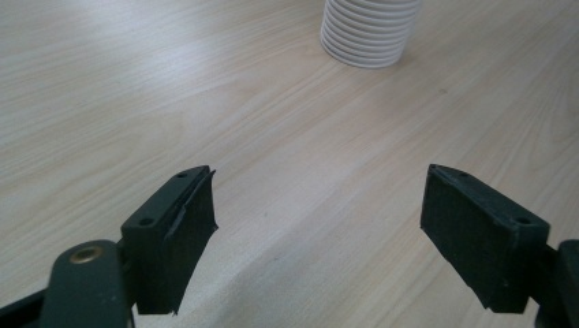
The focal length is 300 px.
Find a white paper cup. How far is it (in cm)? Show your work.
Location: (366, 25)
Endpoints: (321, 34), (410, 34)
Size in pixels = 410 - 321 = 89 px
Real size ≈ 7.0 cm
Distance from the camera = focal length × real size / size in pixels = 300 × 7.0 / 89 = 23.6 cm
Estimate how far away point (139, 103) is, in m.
0.200
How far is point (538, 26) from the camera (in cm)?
31.2
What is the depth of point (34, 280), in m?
0.133
